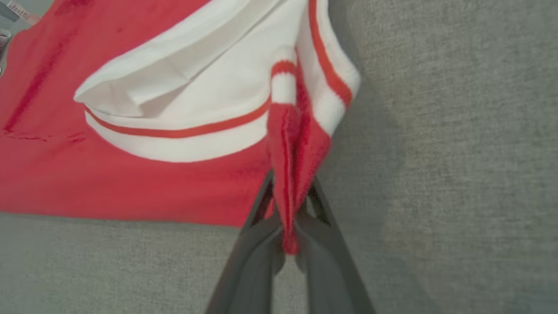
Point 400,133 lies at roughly 5 inches from the camera.
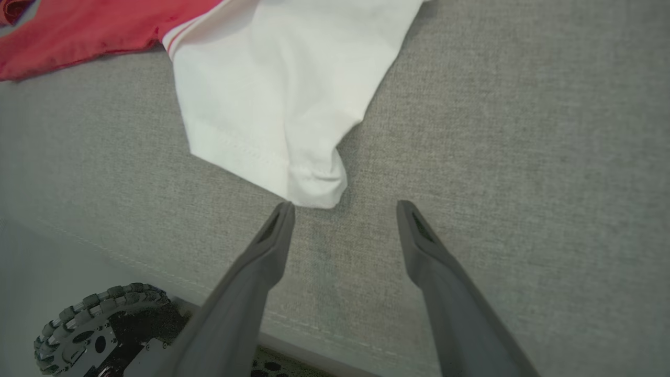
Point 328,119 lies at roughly 4 inches from the camera.
